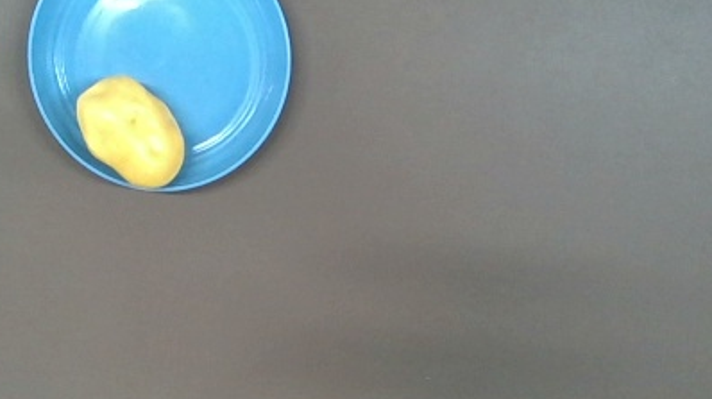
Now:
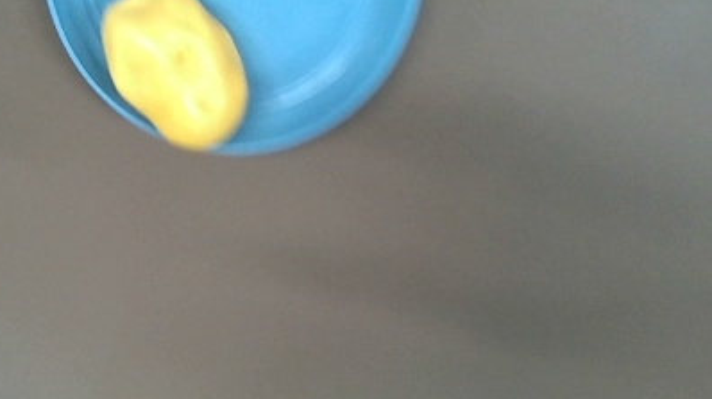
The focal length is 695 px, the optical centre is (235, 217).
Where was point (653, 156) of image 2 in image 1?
[486, 153]
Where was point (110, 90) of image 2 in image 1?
[84, 154]
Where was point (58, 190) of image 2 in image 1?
[53, 245]
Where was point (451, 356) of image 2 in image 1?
[378, 337]
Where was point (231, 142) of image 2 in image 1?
[177, 180]
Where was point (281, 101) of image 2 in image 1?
[209, 148]
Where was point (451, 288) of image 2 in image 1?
[365, 279]
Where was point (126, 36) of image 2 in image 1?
[93, 112]
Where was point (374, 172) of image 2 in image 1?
[289, 195]
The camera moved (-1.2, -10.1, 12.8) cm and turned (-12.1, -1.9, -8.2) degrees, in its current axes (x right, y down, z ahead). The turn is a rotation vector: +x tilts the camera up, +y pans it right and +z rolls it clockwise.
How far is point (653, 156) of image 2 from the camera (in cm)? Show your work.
In image 1: (486, 153)
Lens distortion: small
Corrected for the turn = (486, 153) rotated by (12.1, 1.9, 8.2) degrees = (540, 39)
Shift in y = 39 - 156 = -117 px
Pixels from centre = 39 - 217 = -178 px
Depth = (focal length * move down - pixels from centre * move ahead) / shift = (695 * (-10.1) - (-178) * 12.8) / (-117) = (-7019.5 - (-2278.4)) / (-117) = -4741.1 / (-117) = 40.5 cm
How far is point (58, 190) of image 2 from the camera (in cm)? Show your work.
In image 1: (53, 245)
Lens distortion: small
Corrected for the turn = (53, 245) rotated by (12.1, 1.9, 8.2) degrees = (83, 73)
Shift in y = 73 - 190 = -117 px
Pixels from centre = 73 - 217 = -144 px
Depth = (focal length * move down - pixels from centre * move ahead) / shift = (695 * (-10.1) - (-144) * 12.8) / (-117) = (-7019.5 - (-1843.2)) / (-117) = -5176.3 / (-117) = 44.2 cm
